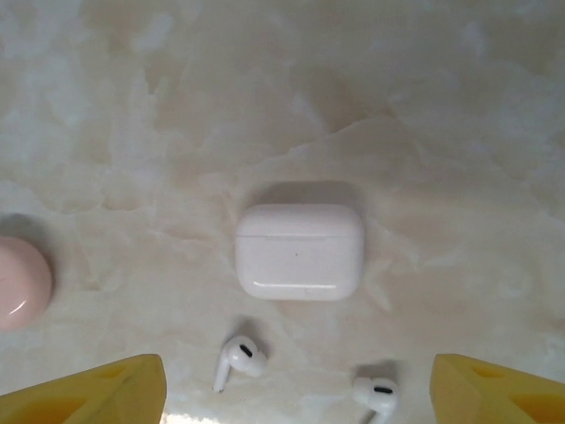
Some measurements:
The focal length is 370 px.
Operator: Aligning with the white earbud near <374, 393>. Lateral correction? Vertical correction? (Unit: cm) Tell me briefly.
Robot: Roughly 3.6 cm right and 7.0 cm down.
Operator: How far sideways must you move the gripper to be aligned with the white charging case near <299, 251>? (Unit: cm) Tell me briefly.
Robot: Maybe 0.1 cm right.
Operator: remaining end effector advance to the white earbud near <374, 393>? (Unit: cm) Tell me briefly.
Robot: Approximately 5.3 cm.
